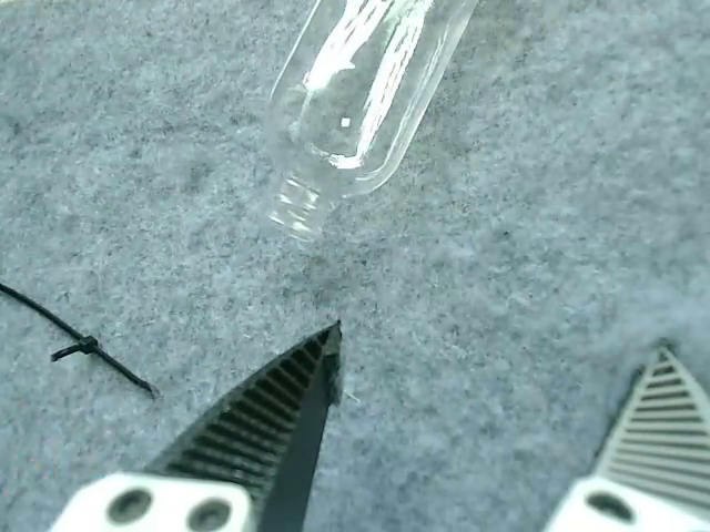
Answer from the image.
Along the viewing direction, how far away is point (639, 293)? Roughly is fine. 13 centimeters
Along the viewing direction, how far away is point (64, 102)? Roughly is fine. 21 centimeters
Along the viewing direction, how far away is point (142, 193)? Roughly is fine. 19 centimeters
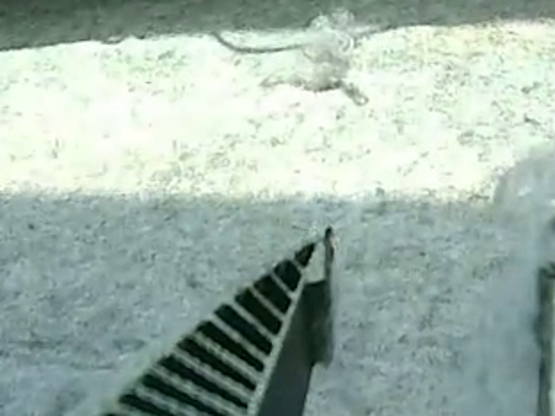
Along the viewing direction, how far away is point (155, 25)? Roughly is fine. 37 centimeters
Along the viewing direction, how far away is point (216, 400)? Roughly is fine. 10 centimeters
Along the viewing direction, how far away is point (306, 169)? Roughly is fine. 30 centimeters
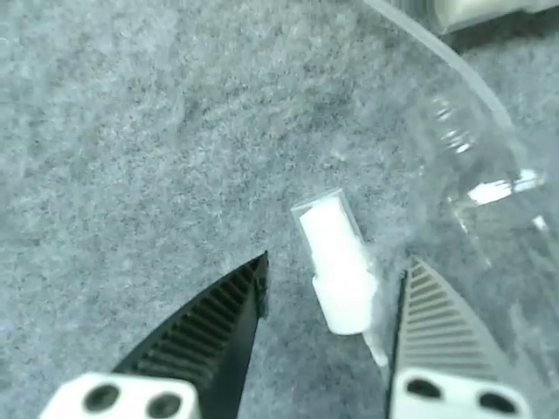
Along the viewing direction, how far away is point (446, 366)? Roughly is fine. 8 centimeters
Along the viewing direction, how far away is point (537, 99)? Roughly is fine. 12 centimeters
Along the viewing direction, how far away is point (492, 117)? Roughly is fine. 12 centimeters
